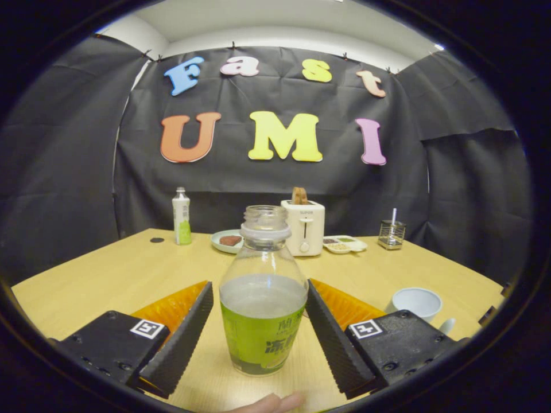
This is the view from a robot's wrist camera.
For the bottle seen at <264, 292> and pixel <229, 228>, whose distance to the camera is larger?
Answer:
Pixel <229, 228>
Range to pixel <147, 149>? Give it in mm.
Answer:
728 mm
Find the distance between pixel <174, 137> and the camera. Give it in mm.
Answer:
759 mm
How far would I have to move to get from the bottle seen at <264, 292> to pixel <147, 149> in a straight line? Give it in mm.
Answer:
979 mm
